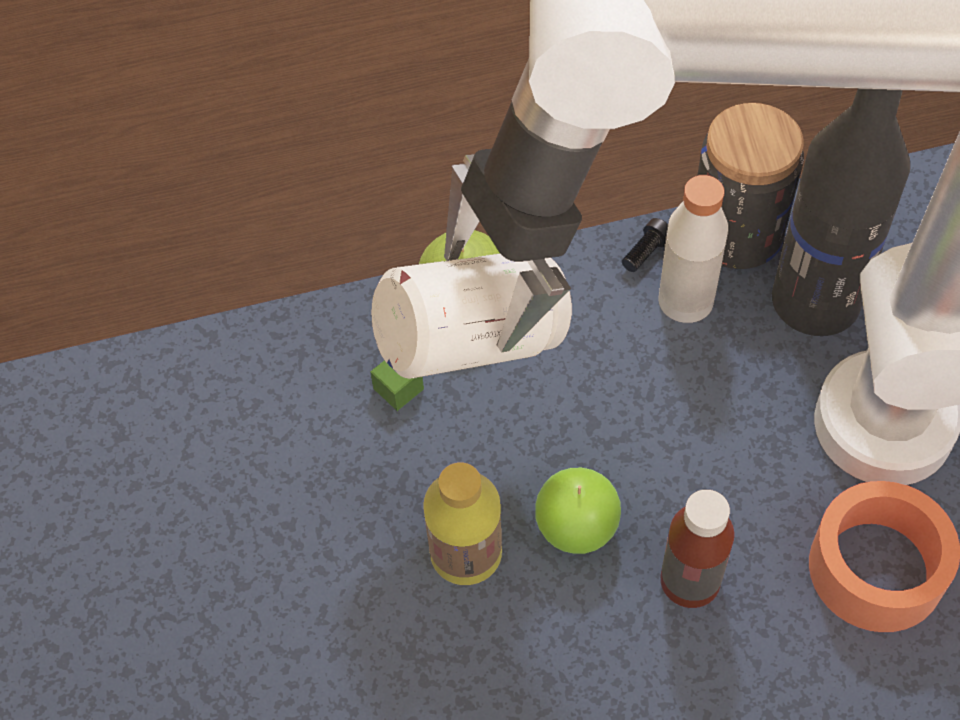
The bottle @ (694,252) is at a depth of 1.15 m.
In this photo, of the jar @ (456,315) and the spot at (696,137), the one closer to the camera is the jar @ (456,315).
Comparing how far the spot at (762,262) and the spot at (75,229) are from the camera, the farther is the spot at (75,229).
